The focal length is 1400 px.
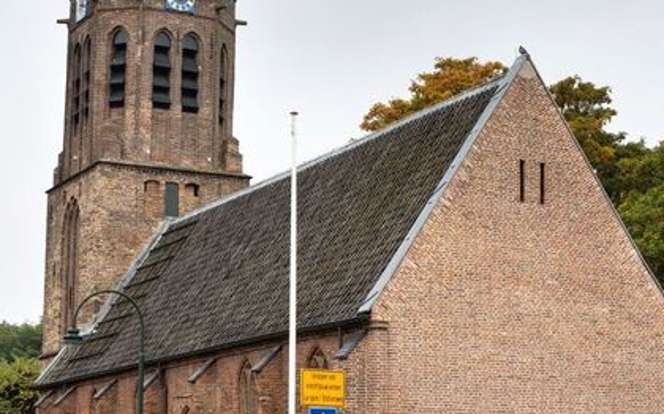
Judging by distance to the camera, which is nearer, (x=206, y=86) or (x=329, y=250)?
(x=329, y=250)

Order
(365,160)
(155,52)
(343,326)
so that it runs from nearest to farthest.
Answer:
(343,326), (365,160), (155,52)

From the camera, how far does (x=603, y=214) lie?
3389 cm

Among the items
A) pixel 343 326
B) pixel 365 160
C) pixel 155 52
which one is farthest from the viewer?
pixel 155 52

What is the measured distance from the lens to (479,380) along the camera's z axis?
31.4m

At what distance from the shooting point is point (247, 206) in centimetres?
4597

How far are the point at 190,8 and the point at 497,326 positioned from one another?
98.3ft

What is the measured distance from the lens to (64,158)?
60.3 meters

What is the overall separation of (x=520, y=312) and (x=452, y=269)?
202 cm

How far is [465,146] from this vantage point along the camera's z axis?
3231cm

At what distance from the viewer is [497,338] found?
31845 mm

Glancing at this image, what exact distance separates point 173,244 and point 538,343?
2181 cm

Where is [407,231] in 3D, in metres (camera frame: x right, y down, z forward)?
(1.71, 0.55, 31.82)

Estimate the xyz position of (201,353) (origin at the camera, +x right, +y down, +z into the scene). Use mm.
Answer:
(-3528, 3953, 38092)

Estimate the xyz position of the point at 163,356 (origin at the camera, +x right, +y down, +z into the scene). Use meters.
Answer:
(-4.89, 4.33, 40.91)

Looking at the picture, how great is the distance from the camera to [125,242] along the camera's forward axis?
55721mm

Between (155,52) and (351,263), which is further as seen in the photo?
(155,52)

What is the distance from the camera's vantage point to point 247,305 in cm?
3772

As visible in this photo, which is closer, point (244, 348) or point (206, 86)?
point (244, 348)

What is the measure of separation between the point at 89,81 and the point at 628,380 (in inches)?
1246

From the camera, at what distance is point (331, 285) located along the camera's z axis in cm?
3351

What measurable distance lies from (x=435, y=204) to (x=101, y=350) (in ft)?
65.7

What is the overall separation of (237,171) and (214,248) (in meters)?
13.0
